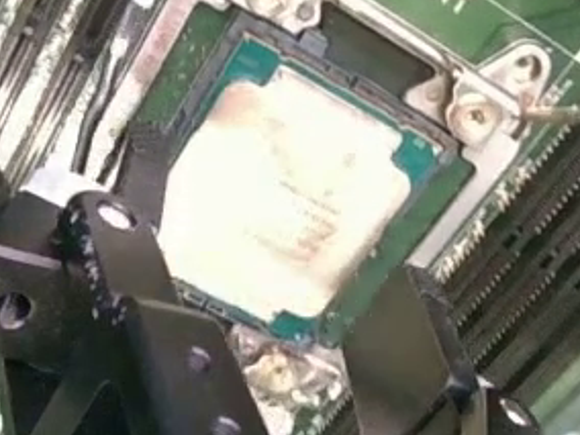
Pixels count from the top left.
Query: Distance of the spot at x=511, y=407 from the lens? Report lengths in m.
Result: 0.121
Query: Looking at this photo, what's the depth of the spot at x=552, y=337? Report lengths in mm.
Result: 190
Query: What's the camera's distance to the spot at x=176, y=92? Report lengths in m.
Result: 0.157
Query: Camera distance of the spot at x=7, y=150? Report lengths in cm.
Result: 15.8
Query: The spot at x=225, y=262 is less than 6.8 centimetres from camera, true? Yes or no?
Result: no
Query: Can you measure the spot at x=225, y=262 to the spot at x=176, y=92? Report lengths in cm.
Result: 3.6
